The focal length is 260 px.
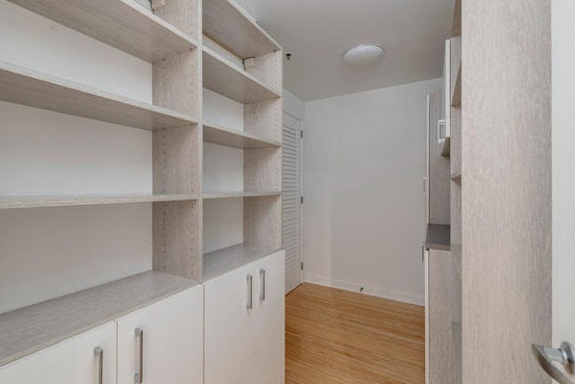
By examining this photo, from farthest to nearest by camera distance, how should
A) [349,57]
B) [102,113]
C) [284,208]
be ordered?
[284,208] → [349,57] → [102,113]

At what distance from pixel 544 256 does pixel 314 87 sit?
8.94 feet

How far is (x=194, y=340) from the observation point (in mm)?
1055

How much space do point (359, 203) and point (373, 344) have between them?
1537 mm

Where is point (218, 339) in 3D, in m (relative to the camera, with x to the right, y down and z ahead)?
(-0.32, 0.68, 1.17)

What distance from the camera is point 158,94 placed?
47.5 inches

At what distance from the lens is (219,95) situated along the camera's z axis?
5.43 ft

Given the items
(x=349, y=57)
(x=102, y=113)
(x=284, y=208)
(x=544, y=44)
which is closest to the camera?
(x=544, y=44)

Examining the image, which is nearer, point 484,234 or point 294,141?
point 484,234

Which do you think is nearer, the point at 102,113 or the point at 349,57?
the point at 102,113

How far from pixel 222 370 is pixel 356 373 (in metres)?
1.17

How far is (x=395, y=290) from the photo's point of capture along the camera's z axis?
304cm

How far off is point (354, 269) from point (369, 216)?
0.68m

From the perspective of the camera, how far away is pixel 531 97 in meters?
0.75

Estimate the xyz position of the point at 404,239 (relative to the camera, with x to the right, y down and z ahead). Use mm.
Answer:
(1327, 542, 2984)

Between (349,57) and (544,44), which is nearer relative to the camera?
(544,44)

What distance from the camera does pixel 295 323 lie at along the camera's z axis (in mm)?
2542

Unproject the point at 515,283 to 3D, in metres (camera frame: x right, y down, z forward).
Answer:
(0.63, 0.26, 0.75)

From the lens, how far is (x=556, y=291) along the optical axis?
2.00 ft

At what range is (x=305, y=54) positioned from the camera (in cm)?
226

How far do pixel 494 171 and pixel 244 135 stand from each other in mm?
1070

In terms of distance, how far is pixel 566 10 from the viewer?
1.84 ft

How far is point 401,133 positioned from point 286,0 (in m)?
1.99
